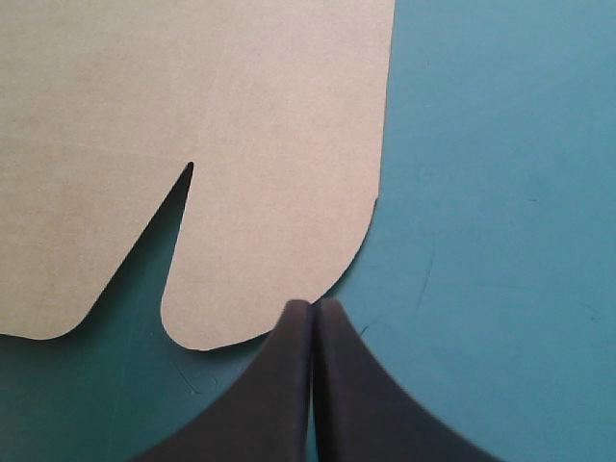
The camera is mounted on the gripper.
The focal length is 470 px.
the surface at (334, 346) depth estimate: 94 mm
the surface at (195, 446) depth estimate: 61 mm
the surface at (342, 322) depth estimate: 104 mm
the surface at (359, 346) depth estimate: 94 mm
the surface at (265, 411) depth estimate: 72 mm
